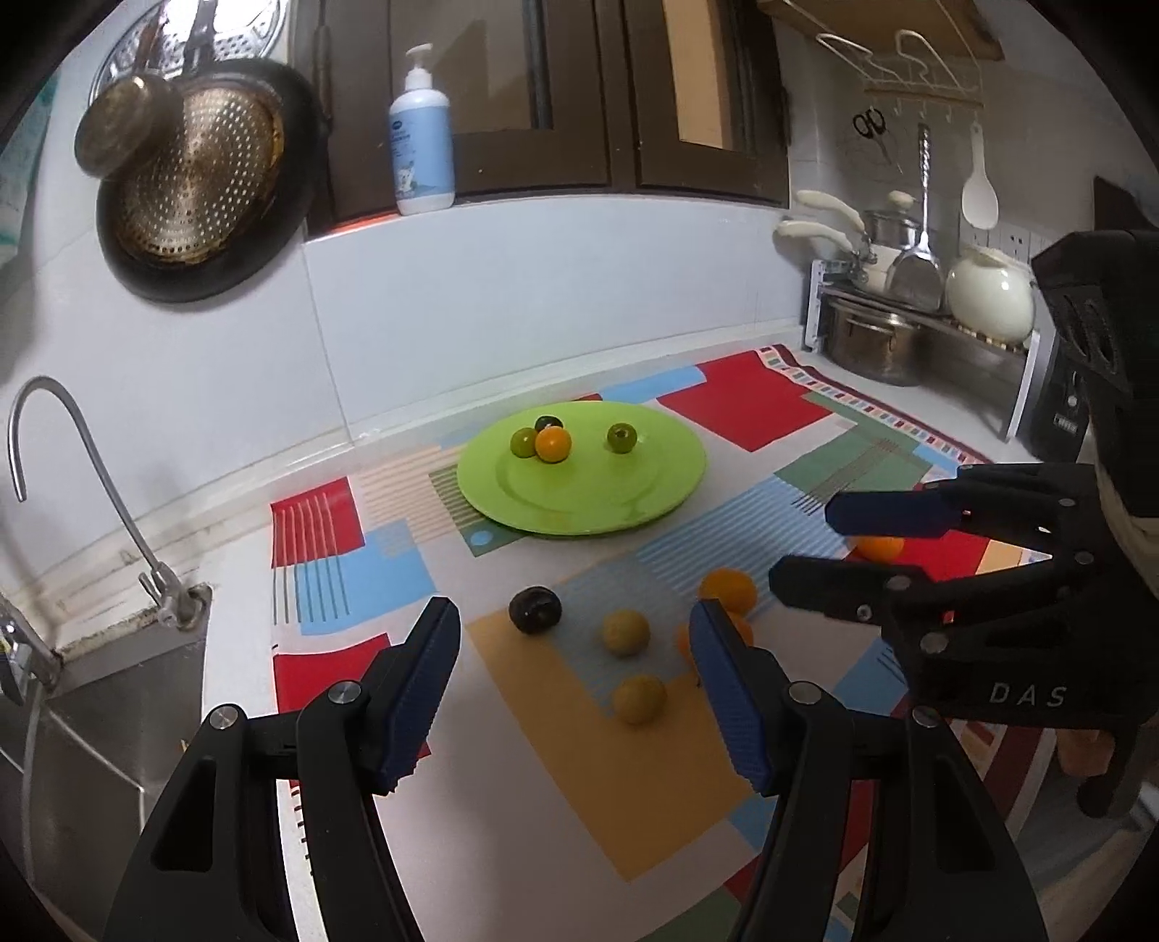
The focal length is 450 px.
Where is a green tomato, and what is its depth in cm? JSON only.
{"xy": [621, 436], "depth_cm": 41.3}
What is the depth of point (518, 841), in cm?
15.6
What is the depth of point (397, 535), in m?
0.347
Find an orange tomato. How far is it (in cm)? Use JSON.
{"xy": [730, 587], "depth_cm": 24.7}
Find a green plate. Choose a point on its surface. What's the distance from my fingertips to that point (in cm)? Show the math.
Where the fingertips would meet: at (573, 607), depth ~ 13.1 cm
Green plate: at (597, 492), depth ~ 37.1 cm
Forward = object depth - fingertip depth = 37.1 - 13.1 = 24.0 cm
Right of the fingertips ~ 2.0 cm
Down from the fingertips ~ -3.4 cm
Straight-line distance = sqrt(forward**2 + right**2 + down**2) = sqrt(24.0**2 + 2.0**2 + (-3.4)**2) = 24.3 cm
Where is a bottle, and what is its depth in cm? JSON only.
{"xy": [432, 168], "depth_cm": 31.9}
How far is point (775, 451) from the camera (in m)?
0.416
